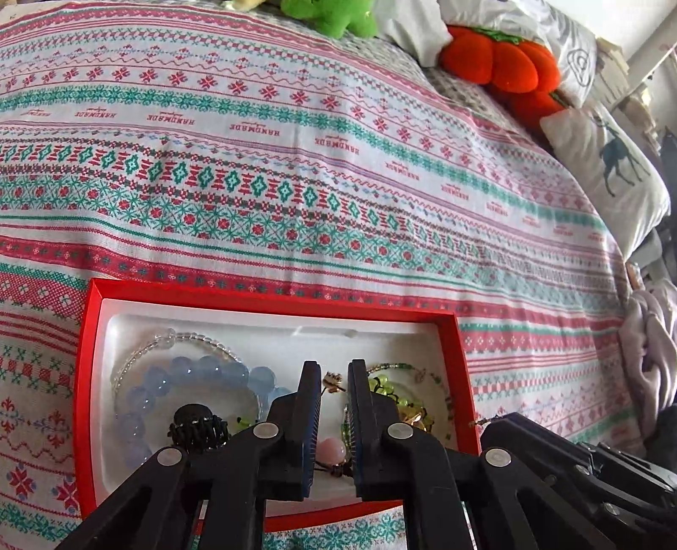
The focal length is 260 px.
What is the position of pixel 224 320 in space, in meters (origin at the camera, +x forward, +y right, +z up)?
(0.127, -0.050, -0.016)

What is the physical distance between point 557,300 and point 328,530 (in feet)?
1.240

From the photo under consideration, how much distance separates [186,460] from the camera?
2.46 inches

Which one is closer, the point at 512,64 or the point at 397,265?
the point at 397,265

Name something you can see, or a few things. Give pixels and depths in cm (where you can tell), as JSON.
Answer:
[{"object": "patterned bedspread", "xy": [339, 169], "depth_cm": 24.0}, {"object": "red box", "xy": [271, 298]}, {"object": "pink bead", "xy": [332, 449], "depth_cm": 12.4}]

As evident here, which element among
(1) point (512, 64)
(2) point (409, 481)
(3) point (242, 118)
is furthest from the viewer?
(1) point (512, 64)

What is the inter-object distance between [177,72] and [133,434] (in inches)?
11.01

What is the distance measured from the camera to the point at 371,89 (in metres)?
0.286

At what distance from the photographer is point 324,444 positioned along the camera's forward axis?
12.4cm

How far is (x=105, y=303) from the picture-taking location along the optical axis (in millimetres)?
103

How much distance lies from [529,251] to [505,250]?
0.061 m

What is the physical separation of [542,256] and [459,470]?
38.9cm

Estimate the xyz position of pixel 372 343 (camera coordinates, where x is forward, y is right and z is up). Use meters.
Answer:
(0.157, 0.017, -0.031)

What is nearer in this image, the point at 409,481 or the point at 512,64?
the point at 409,481

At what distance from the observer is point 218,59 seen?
21.9cm

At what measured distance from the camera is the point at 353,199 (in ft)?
0.767

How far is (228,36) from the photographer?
0.226 m

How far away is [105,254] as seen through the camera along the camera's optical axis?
0.136 meters
